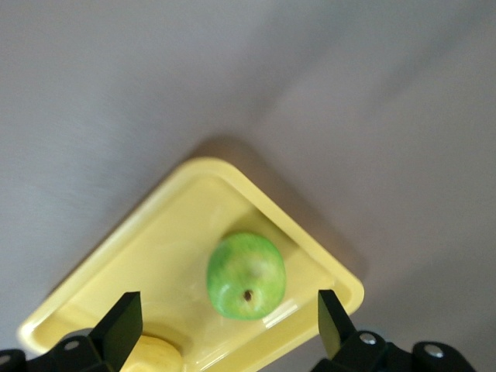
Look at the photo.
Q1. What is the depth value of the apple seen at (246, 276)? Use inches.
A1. Maybe 11.0 in.

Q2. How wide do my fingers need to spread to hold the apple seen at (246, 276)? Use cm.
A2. 7.7 cm wide.

